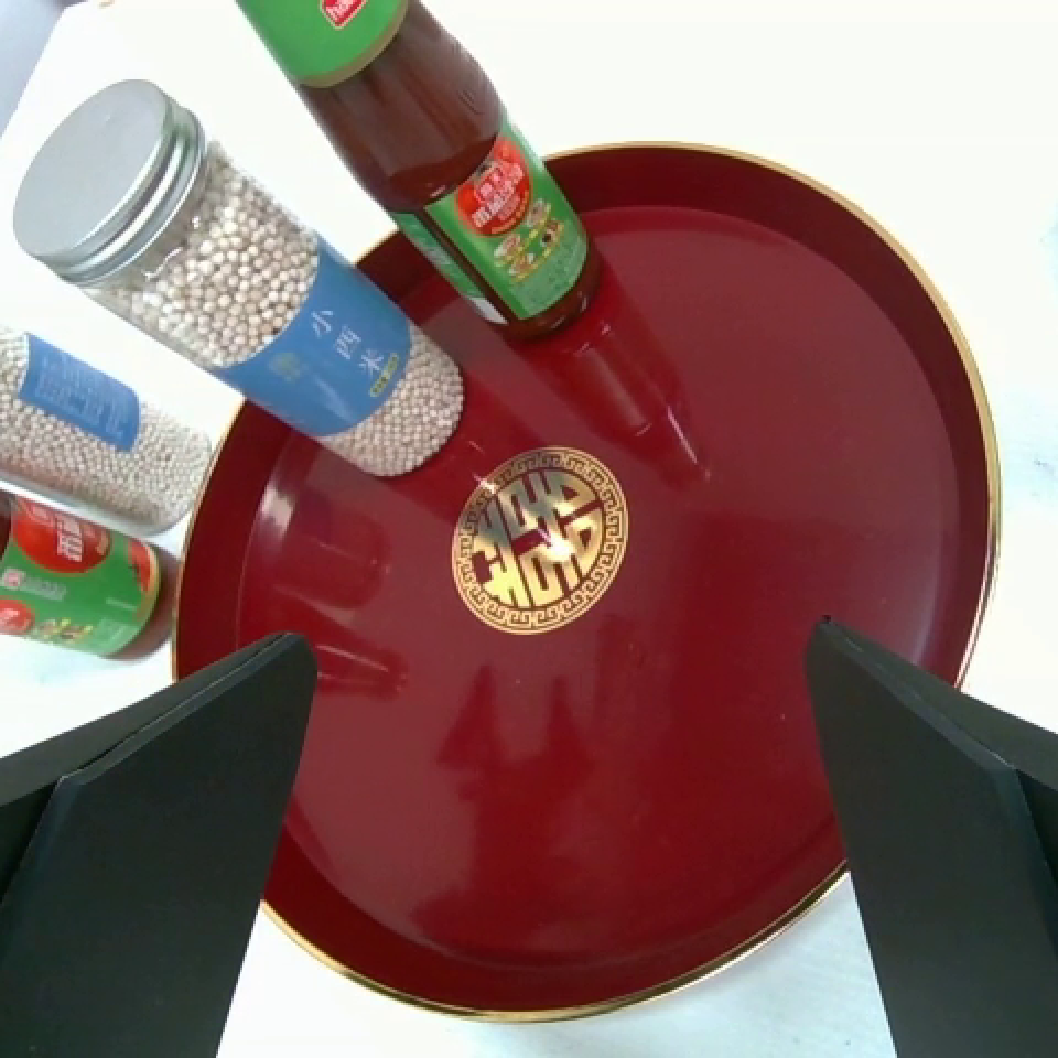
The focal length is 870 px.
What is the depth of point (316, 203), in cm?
43.3
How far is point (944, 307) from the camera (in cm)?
25.0
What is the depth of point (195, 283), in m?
0.240
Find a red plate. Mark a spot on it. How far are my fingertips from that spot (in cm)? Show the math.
Where the fingertips would meet: at (556, 649), depth ~ 14.9 cm
Red plate: at (560, 810), depth ~ 27.5 cm
Forward = object depth - fingertip depth = 27.5 - 14.9 = 12.6 cm
Right of the fingertips ~ -0.3 cm
Down from the fingertips ~ 6.7 cm
Total distance = sqrt(forward**2 + right**2 + down**2) = sqrt(12.6**2 + (-0.3)**2 + 6.7**2) = 14.3 cm
